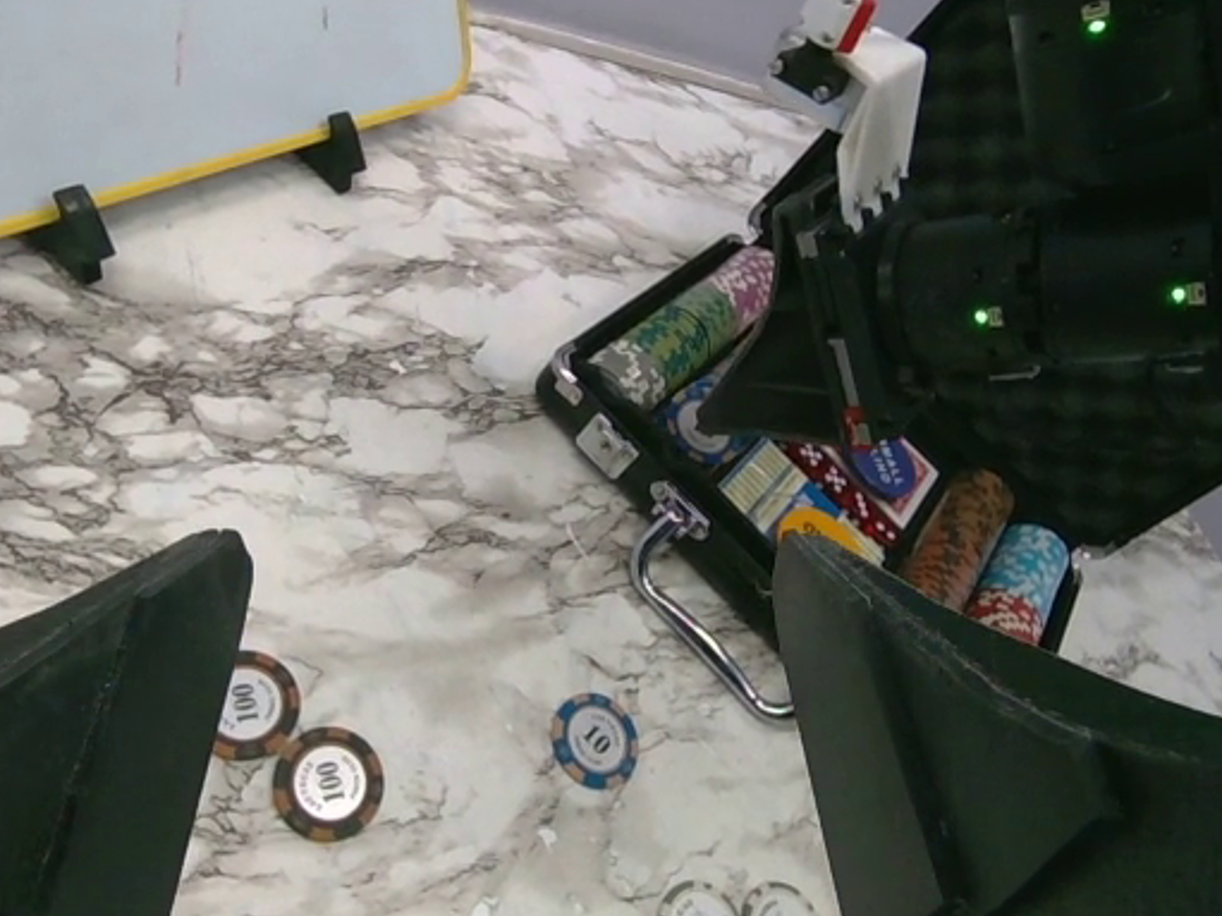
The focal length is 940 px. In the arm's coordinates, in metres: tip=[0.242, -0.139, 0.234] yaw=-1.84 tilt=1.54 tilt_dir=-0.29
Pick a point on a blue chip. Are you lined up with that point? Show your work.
Blue chip: at (594, 735)
Spot straight below the gripper: (240, 869)
Gap right in the picture ≈ 0.134 m
Gap up in the picture ≈ 0.066 m
Picture right, in the arm's axes = (cos(yaw), sin(yaw)) = (cos(-1.84), sin(-1.84)) = (-0.266, -0.964)
Picture up, in the arm's axes = (-sin(yaw), cos(yaw)) = (0.964, -0.266)
Move = gap right · picture right + gap up · picture up = 0.134 · (-0.266, -0.964) + 0.066 · (0.964, -0.266) = (0.028, -0.147) m
Target = tip + move = (0.242, -0.139) + (0.028, -0.147) = (0.270, -0.286) m
Length of the move = √(0.028² + (-0.147)²) = 0.150 m
Lined up (within 0.02 m)? 0.150 ≥ 0.02, so no
